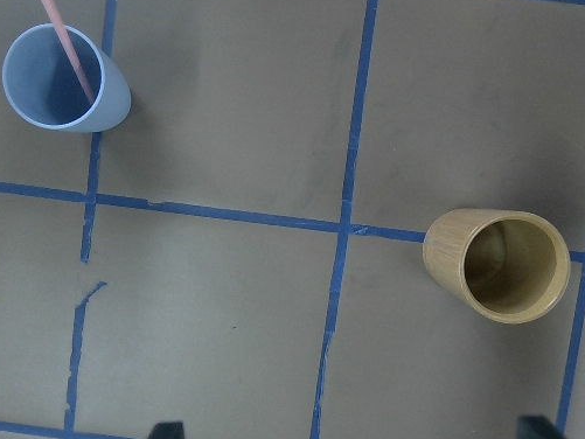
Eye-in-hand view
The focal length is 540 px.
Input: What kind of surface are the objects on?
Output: A grey surface marked with blue tape lines
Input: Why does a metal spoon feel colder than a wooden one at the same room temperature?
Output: Metal conducts heat away from your hand faster than wood does.
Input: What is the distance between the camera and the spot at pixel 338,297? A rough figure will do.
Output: Estimated at 52cm.
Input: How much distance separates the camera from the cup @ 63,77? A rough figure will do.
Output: Looks like 49cm.
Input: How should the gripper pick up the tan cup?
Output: Grip it gently by its rim or sides so it doesn't roll away.
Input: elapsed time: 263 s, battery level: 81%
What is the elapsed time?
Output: The elapsed time is 263 seconds.
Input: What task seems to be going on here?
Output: Probably picking up or moving cups
